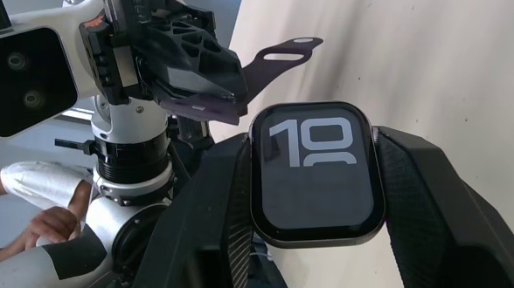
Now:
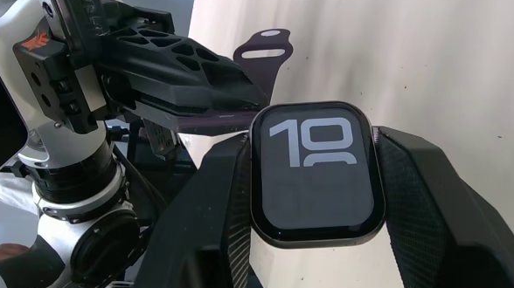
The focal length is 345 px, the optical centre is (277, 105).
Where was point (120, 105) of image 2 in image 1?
moved
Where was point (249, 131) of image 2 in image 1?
on the gripper
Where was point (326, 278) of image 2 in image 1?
out of view
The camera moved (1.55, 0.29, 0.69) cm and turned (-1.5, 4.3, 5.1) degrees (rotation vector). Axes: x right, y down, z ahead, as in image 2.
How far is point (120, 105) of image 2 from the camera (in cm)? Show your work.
Same point in image 1: it moved, so can't triangulate
Depth by eye ≈ 13.4 cm
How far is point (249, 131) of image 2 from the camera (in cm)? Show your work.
Same point in image 1: it moves with the camera, so can't triangulate
Depth by eye ≈ 10.1 cm
